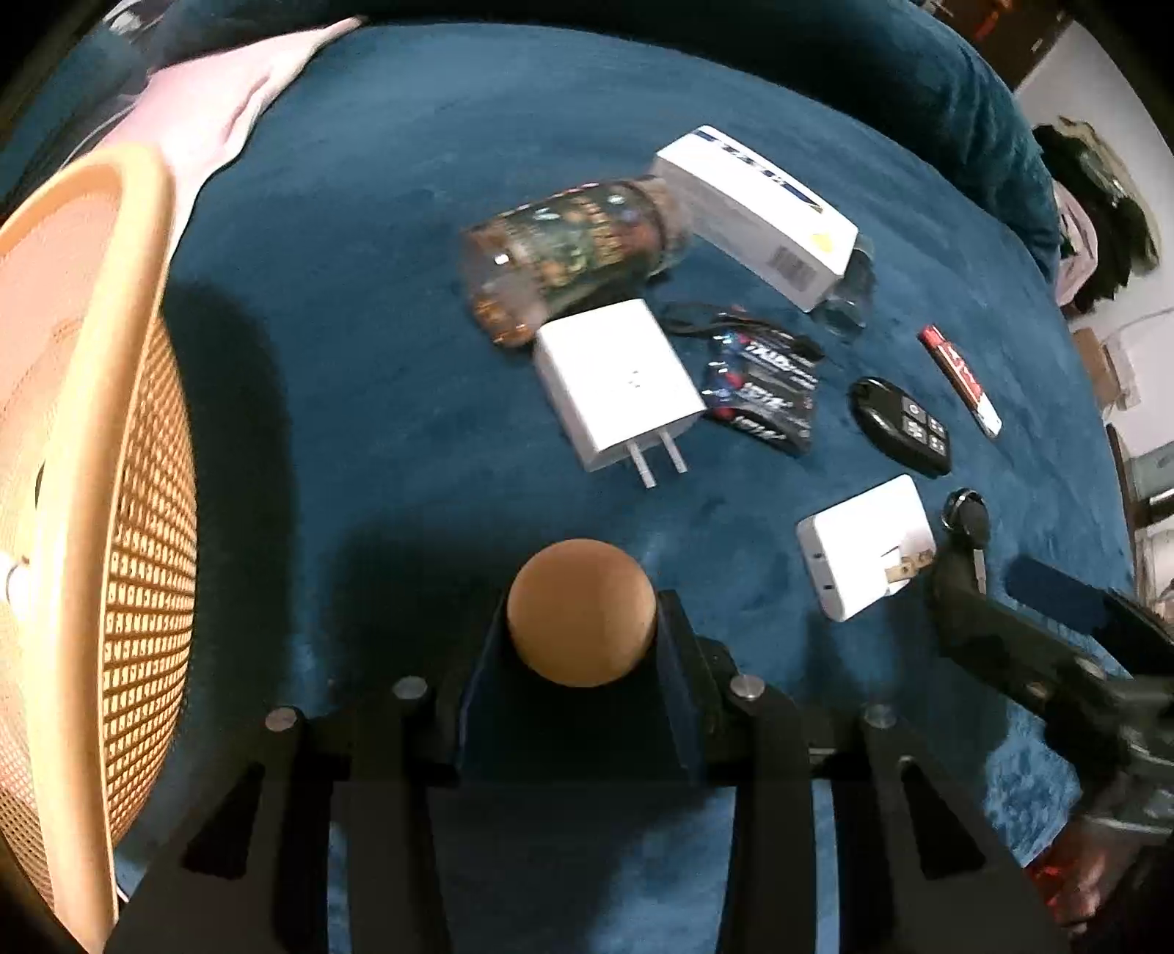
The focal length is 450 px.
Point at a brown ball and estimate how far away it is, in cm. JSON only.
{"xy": [582, 613], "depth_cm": 10.8}
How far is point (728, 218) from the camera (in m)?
0.181
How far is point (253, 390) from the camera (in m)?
0.133
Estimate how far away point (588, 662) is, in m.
0.104
